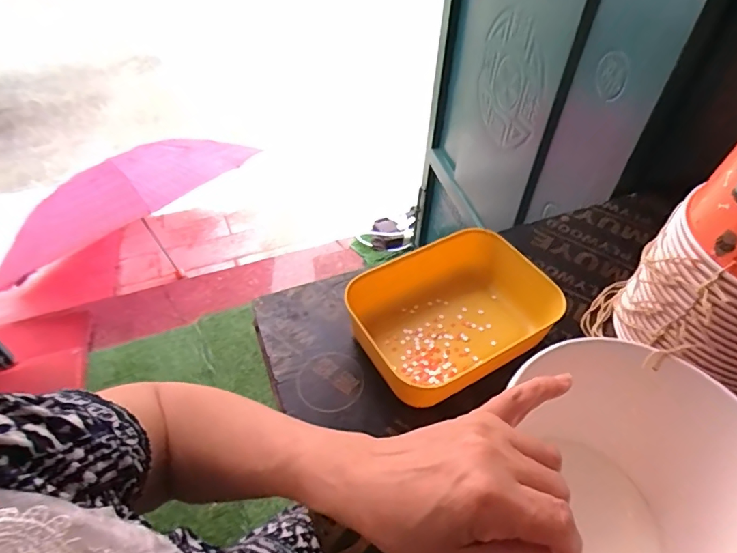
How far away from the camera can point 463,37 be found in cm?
116.3

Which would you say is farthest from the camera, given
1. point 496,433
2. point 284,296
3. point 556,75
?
point 556,75

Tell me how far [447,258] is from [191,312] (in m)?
1.275

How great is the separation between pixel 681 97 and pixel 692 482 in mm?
483

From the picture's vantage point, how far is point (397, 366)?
0.459m

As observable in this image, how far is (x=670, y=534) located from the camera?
339 millimetres

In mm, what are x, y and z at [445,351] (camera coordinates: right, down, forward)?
(77, 76, 473)

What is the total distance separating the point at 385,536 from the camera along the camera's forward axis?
235 mm

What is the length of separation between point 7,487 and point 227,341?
4.258 feet

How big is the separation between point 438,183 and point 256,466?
4.094 feet

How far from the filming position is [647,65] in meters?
0.610

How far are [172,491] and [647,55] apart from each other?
0.725 m

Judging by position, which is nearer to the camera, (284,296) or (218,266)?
(284,296)

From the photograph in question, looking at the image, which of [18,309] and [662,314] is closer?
[662,314]

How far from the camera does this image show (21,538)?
0.188 m

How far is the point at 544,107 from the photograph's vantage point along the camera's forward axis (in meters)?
0.844

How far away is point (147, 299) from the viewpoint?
1615 mm

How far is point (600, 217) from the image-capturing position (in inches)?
24.52

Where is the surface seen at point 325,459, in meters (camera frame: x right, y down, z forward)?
(-0.025, 0.105, 0.273)

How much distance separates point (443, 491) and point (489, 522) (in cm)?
2.4

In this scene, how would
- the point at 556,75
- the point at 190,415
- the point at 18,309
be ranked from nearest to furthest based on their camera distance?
the point at 190,415 < the point at 556,75 < the point at 18,309

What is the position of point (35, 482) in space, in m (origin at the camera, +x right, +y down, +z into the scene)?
(-0.154, 0.095, 0.218)

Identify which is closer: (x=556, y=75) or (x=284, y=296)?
(x=284, y=296)
